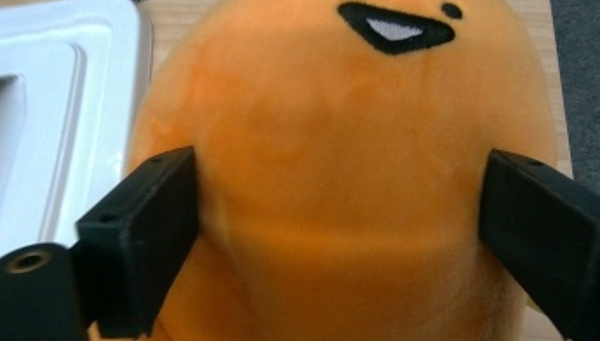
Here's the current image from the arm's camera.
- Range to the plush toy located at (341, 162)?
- Somewhere near 0.093 metres.
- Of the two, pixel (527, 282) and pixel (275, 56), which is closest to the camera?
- Pixel (527, 282).
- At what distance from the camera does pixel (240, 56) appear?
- Around 0.101 metres.
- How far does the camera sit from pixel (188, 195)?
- Roughly 0.092 metres.
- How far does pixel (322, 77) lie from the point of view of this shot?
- It's about 0.097 metres away.
